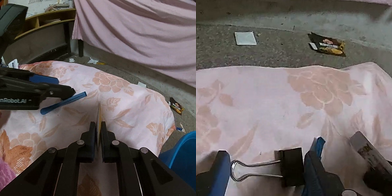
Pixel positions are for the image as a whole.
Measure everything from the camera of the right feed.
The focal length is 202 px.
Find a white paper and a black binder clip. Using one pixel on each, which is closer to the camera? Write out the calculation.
White paper: pixel (245, 38), depth ≈ 94.7 cm
Black binder clip: pixel (290, 168), depth ≈ 12.1 cm
Compare the depths: 12.1 < 94.7
Answer: black binder clip
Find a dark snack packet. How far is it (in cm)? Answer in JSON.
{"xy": [328, 45], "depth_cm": 106.5}
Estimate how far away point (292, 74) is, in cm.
16.3
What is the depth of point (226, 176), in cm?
10.7
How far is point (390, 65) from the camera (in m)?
1.146
